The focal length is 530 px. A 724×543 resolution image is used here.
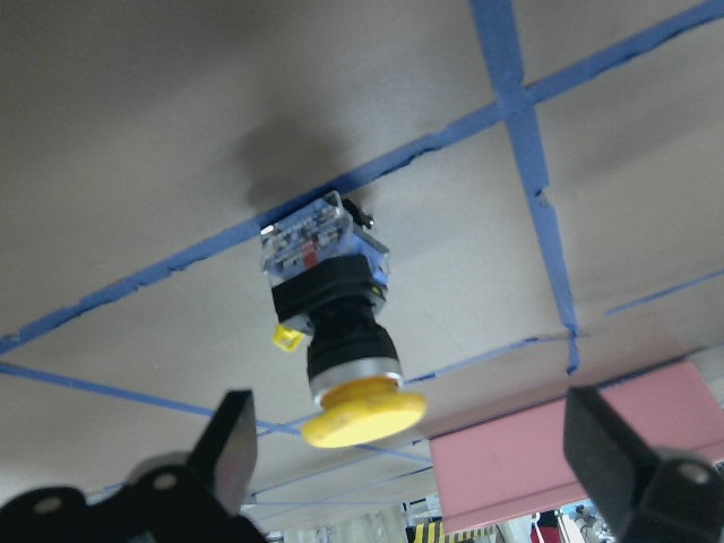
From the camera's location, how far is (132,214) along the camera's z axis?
176 mm

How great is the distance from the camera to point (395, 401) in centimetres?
16.3

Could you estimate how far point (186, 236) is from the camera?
192mm

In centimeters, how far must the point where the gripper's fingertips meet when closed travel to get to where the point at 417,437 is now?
45.4

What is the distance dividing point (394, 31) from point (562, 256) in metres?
0.174

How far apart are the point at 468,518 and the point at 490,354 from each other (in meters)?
0.268

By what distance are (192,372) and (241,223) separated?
142mm

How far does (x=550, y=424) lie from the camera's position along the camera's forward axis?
1.900ft

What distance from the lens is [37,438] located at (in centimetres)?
33.6

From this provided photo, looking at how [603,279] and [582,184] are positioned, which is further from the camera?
[603,279]

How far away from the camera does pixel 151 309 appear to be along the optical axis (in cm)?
23.1

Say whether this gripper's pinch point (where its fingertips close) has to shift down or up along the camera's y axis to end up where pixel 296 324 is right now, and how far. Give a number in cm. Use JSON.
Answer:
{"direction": "up", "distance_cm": 2.1}

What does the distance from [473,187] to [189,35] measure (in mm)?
116

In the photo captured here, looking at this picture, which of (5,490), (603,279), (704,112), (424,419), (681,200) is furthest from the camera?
(424,419)

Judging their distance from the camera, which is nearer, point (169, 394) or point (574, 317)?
point (169, 394)

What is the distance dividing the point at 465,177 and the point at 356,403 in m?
0.093

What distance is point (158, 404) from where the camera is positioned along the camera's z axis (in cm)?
33.1

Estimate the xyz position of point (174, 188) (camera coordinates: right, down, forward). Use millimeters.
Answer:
(-63, -26, 169)

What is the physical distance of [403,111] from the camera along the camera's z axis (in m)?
0.161

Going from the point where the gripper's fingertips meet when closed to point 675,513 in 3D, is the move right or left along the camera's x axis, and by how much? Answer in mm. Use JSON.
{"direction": "right", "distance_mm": 39}

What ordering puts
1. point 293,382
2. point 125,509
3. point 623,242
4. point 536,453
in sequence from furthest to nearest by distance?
1. point 536,453
2. point 293,382
3. point 623,242
4. point 125,509

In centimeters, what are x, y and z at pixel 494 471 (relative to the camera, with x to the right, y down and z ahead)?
(13.5, 22.0, 57.8)

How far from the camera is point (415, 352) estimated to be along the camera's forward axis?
0.353 m

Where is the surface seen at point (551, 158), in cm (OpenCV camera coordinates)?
(6.8, -4.2, 19.9)

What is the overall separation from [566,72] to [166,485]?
0.154 meters

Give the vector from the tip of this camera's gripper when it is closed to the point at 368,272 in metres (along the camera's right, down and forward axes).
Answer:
(-0.012, -0.038, 0.013)

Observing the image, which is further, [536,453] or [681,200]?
[536,453]
